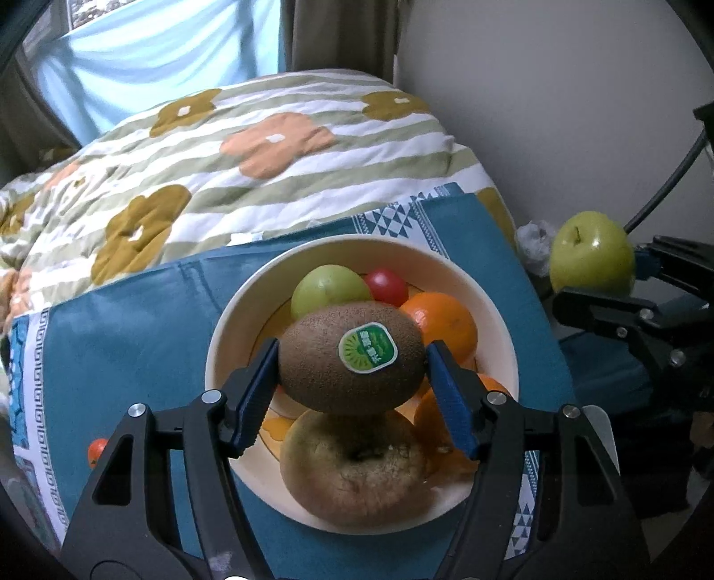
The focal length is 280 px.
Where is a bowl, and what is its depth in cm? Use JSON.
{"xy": [232, 312], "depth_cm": 16.1}
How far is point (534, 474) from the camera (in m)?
0.14
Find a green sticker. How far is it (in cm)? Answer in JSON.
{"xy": [368, 347], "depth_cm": 9.1}
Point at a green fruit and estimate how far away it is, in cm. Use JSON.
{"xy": [328, 288], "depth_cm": 15.3}
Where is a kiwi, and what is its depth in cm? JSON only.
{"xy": [321, 362], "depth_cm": 8.8}
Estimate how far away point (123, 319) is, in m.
0.18
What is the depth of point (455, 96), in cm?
78.0
